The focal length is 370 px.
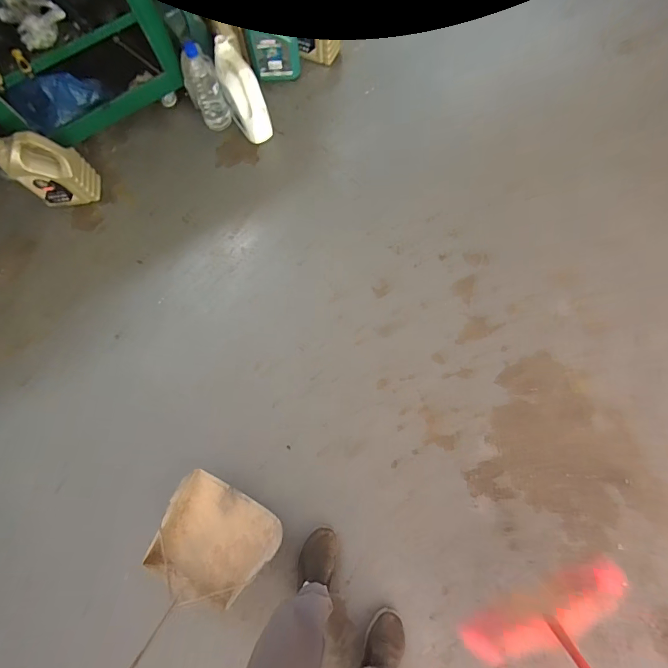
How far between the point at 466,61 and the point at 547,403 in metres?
1.36

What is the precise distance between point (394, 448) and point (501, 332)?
545mm

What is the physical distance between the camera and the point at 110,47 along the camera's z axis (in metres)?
1.25

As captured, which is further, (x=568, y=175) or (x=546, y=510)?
(x=568, y=175)

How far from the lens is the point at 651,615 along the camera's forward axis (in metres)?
1.05

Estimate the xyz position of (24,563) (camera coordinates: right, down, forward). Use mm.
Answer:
(-1021, 757, 1207)

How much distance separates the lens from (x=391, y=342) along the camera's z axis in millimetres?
1231

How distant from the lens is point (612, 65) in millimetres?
1466

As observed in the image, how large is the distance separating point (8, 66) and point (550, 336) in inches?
75.46

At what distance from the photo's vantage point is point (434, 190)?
139.8cm

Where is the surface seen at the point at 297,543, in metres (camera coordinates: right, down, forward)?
(-0.111, 0.638, 1.116)

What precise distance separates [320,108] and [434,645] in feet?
6.25

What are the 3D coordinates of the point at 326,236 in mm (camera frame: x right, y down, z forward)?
(-28, -348, 1312)

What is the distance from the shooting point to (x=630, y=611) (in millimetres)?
1053

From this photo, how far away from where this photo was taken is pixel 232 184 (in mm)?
1410

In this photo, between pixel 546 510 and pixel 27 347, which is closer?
pixel 546 510

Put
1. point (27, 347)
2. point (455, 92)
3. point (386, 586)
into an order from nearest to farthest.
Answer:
point (386, 586)
point (27, 347)
point (455, 92)

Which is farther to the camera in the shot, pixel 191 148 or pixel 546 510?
pixel 191 148

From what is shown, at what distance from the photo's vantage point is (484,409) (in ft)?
3.93

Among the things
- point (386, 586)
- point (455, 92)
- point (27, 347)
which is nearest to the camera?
point (386, 586)

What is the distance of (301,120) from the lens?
1496 millimetres

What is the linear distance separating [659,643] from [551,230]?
1.34 m

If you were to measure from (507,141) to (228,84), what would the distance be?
42.50 inches
